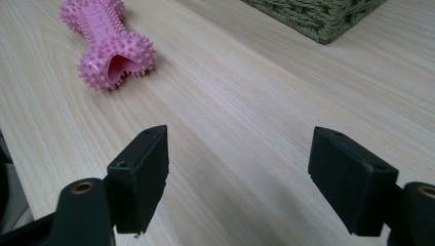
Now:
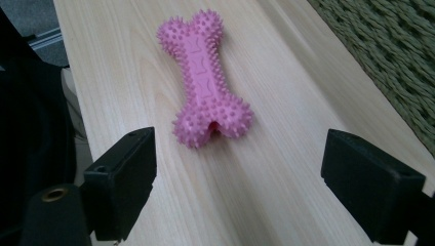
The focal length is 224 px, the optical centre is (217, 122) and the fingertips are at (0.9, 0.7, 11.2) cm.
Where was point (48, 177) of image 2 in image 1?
out of view
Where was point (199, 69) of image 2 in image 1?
[98, 23]
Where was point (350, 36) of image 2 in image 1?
out of view
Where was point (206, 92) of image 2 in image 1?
[105, 36]
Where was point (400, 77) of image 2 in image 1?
out of view
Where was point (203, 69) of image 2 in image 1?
[102, 22]
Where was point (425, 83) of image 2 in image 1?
out of view
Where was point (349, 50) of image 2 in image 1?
out of view
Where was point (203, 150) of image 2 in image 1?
[118, 93]
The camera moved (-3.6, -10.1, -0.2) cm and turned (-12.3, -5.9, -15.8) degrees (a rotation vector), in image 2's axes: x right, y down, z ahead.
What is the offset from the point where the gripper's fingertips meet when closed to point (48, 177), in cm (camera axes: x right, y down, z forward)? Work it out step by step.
Match in image 1: out of view, so can't triangulate
Depth ≈ 23.6 cm
Right of the camera ≈ -18.0 cm
Down from the camera ≈ 5.9 cm
Offset = (right, down, depth) − fingertips = (-18.0, 5.9, 23.6) − (0.9, 0.7, 11.2) = (-18.9, 5.2, 12.4) cm
Between the fingers? no
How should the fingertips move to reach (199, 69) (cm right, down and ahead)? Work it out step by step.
Match in image 1: (98, 23)
Lens distortion: small
Corrected for the turn = (98, 23) rotated by (12.3, 5.9, 15.8) degrees = (152, -65)
Shift in y = -65 − 69 = -134 px
Pixels from centre = -65 − 122 = -187 px
Depth = (focal length × move down − pixels from centre × move ahead) ÷ shift = (224 × (-10.1) − (-187) × (-0.2)) ÷ (-134) = (-2262.4 − 37.4) ÷ (-134) = -2299.8 ÷ (-134) = 17.2 cm
Right of the camera = (x − centre x) × depth ÷ focal length = (199 − 217) × 17.2 ÷ 224 = -1.4 cm
Down from the camera = (y − centre y) × depth ÷ focal length = (69 − 122) × 17.2 ÷ 224 = -4.1 cm
Offset = (right, down, depth) − fingertips = (-1.4, -4.1, 17.2) − (0.9, 0.7, 11.2) = (-2.3, -4.8, 6.0) cm
Between the fingers? no
